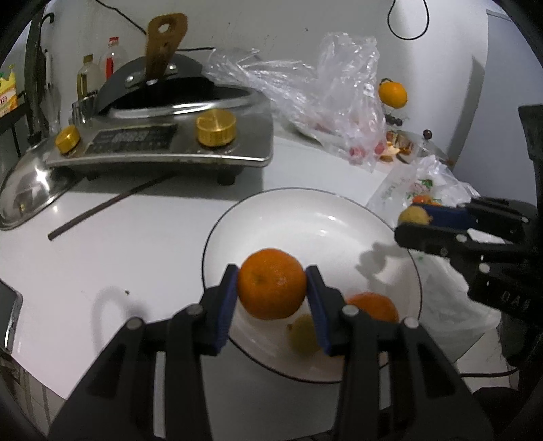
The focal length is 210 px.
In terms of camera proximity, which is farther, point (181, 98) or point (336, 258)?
point (181, 98)

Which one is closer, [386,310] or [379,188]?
[386,310]

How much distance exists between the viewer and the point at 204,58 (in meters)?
0.435

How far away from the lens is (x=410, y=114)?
0.609m

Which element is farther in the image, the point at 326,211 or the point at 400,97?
the point at 400,97

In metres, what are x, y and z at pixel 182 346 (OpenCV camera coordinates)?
(-0.029, 0.042, 0.055)

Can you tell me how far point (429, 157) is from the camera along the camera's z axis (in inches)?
10.03

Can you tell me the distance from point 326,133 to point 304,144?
0.052m

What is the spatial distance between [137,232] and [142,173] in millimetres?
107

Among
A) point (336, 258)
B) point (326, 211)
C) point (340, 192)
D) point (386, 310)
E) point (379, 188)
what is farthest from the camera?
point (340, 192)

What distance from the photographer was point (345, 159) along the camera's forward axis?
0.372 metres

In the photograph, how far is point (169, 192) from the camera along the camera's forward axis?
0.230 metres

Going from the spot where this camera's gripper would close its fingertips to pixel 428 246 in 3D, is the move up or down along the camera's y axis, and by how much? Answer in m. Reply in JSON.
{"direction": "up", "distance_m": 0.018}

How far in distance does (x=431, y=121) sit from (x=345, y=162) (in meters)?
0.684

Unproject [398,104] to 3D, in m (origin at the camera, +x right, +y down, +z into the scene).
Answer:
(0.386, -0.344, 0.470)

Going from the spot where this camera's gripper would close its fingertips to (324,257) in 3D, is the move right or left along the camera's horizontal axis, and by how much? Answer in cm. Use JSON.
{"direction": "right", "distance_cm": 4.9}

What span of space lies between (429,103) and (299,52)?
0.579 metres

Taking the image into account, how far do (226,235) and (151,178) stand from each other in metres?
0.165

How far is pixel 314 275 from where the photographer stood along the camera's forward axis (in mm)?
107

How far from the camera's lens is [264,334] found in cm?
11.7

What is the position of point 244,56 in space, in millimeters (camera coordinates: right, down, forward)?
(-56, -363, 356)

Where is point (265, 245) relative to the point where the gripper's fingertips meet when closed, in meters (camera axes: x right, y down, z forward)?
(-0.004, -0.012, 0.050)

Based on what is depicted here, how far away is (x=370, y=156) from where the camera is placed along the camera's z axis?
37.0cm

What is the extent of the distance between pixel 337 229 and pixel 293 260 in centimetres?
10.9

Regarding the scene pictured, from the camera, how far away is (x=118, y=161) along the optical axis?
17.2 cm

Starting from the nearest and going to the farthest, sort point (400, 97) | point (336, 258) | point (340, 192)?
point (336, 258) → point (340, 192) → point (400, 97)

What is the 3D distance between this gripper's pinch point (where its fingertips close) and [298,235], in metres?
0.074
